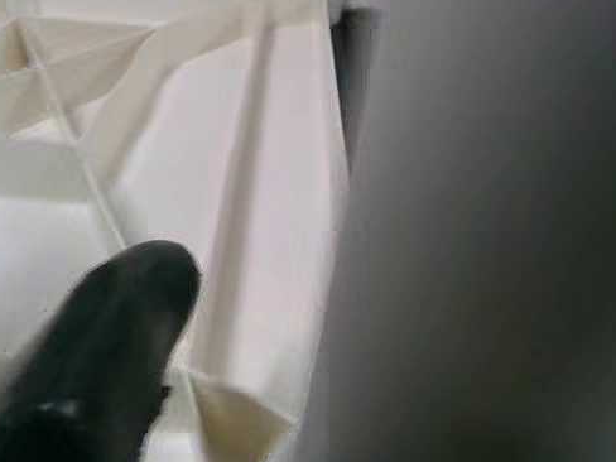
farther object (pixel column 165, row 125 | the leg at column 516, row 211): Pixel column 165, row 125.
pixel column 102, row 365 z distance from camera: 0.06 m.
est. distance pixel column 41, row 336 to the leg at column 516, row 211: 0.07 m.
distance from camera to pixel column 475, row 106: 0.08 m.
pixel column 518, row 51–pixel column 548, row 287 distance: 0.03 m.
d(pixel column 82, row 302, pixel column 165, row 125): 0.22 m.
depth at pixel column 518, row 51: 0.07 m.
